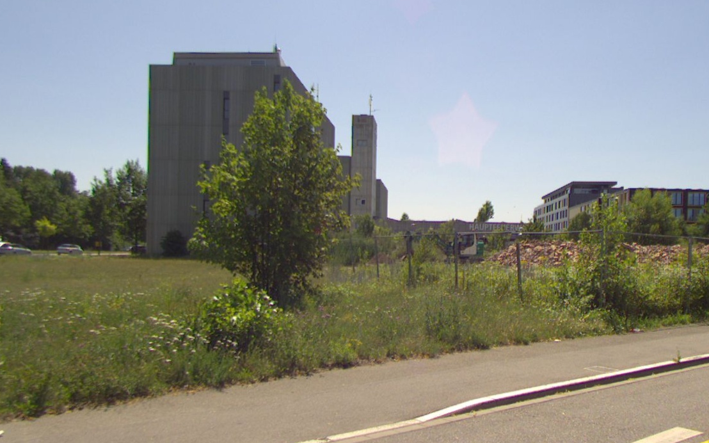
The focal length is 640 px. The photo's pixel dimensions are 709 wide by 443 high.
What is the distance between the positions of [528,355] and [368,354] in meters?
2.39

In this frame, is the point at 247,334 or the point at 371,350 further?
the point at 371,350

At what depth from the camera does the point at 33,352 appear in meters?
7.39

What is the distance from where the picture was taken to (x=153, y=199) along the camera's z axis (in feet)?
272

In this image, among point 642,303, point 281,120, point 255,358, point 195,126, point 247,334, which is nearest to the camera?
point 255,358

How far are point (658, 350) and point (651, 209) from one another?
62.7 metres

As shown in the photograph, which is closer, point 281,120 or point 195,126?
point 281,120

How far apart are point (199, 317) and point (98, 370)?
1658 millimetres

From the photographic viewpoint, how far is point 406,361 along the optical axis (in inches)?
331

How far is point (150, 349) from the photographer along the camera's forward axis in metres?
7.13

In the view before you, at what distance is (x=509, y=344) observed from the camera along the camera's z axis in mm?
9972

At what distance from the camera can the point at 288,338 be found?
7.85 metres

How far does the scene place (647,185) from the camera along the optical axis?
68.1m

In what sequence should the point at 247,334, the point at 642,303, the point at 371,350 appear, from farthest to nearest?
the point at 642,303 > the point at 371,350 > the point at 247,334

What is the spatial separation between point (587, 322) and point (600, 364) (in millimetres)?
3404

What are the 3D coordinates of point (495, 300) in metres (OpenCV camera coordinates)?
(3.67, 1.97, 16.15)

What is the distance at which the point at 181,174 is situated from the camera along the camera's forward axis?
8253cm

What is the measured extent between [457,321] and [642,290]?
243 inches

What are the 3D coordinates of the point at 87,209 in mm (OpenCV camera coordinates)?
(-32916, -1258, 82596)

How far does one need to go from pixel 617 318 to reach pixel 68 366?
975cm

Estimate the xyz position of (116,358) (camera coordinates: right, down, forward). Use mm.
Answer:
(-2453, 1377, 6765)

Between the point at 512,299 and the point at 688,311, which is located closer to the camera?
the point at 688,311

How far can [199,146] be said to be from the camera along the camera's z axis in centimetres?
8243
